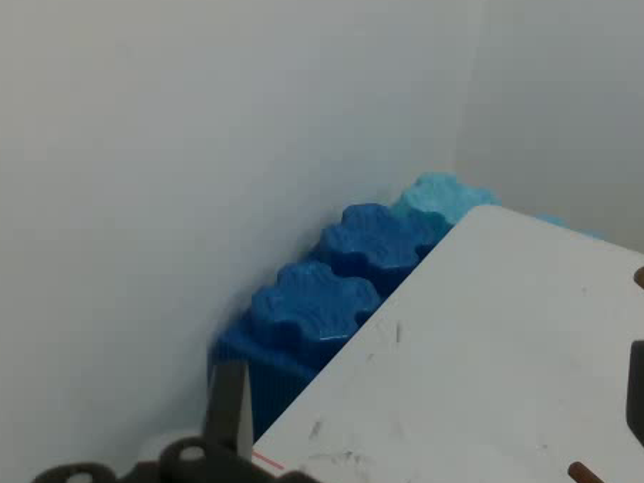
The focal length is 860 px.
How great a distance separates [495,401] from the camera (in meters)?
0.719

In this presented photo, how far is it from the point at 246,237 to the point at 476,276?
23.4 cm

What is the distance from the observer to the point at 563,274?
0.881 m

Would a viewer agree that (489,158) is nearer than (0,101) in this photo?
No

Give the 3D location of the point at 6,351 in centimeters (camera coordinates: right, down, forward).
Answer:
(-22.1, 7.7, 59.8)

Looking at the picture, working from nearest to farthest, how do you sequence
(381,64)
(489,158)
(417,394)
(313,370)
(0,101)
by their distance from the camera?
(0,101) < (417,394) < (313,370) < (381,64) < (489,158)

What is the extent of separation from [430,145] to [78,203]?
0.708m

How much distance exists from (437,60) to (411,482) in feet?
2.175

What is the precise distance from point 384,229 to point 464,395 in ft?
0.926

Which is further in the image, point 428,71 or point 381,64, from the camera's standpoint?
point 428,71

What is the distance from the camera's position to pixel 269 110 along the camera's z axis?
2.651 ft

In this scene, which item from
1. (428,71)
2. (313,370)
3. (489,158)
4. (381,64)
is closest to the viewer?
(313,370)

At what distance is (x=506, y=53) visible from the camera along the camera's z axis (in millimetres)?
1251

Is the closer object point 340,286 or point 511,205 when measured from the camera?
point 340,286

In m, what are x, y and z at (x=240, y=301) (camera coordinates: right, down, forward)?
(-0.083, 0.062, 0.879)

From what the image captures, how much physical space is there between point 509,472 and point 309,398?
0.166 meters

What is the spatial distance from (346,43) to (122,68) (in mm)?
345

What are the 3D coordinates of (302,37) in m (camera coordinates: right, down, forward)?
(-0.019, -0.192, 0.816)

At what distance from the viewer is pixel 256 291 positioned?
0.854 metres

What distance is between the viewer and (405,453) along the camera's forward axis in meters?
0.660

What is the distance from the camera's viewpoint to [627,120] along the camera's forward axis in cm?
121.2

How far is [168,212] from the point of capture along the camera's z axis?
71.7 centimetres

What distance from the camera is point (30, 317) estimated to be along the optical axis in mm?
609
